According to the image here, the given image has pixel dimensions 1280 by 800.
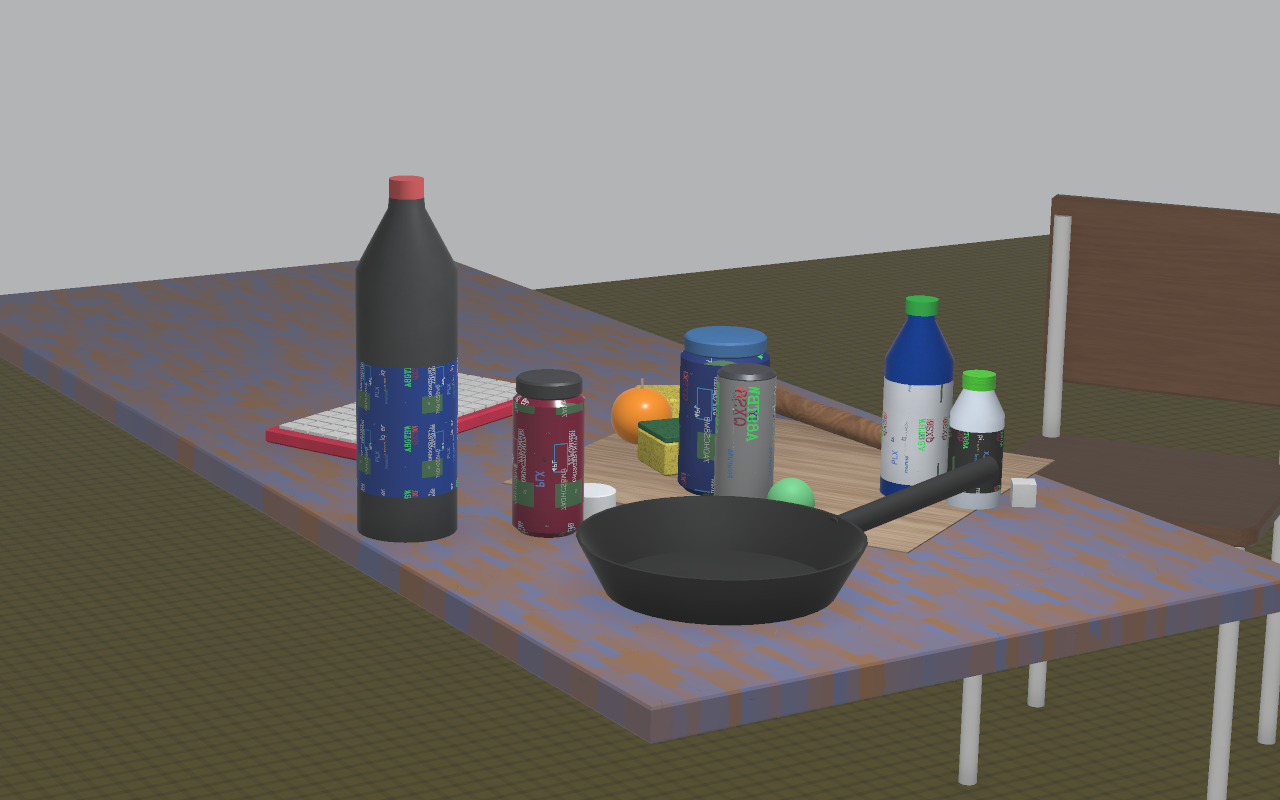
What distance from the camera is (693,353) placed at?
2524 mm

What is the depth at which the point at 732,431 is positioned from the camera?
96.59 inches

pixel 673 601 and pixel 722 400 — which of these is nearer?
pixel 673 601

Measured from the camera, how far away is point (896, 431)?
2.54 meters

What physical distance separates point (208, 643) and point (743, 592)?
2.77 meters

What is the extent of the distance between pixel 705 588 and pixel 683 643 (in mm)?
48

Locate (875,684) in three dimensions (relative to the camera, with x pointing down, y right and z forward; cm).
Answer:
(21.8, 18.0, 212.0)

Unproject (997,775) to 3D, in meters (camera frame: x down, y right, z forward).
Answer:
(0.579, 0.551, 4.272)

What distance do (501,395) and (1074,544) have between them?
680 mm

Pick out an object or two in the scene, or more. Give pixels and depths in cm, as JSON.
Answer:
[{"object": "can", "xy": [745, 430], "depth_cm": 245.0}, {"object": "jar", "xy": [548, 453], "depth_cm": 239.3}]

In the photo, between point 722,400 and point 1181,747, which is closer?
point 722,400

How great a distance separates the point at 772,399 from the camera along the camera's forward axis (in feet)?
8.06

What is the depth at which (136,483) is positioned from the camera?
227.25 inches

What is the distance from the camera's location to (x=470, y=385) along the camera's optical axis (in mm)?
2884

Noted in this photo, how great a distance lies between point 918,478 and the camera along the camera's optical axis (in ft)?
8.34

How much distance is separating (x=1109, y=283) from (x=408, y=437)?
2.22m

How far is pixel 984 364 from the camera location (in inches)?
274.42

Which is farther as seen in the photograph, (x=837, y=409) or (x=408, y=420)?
(x=837, y=409)
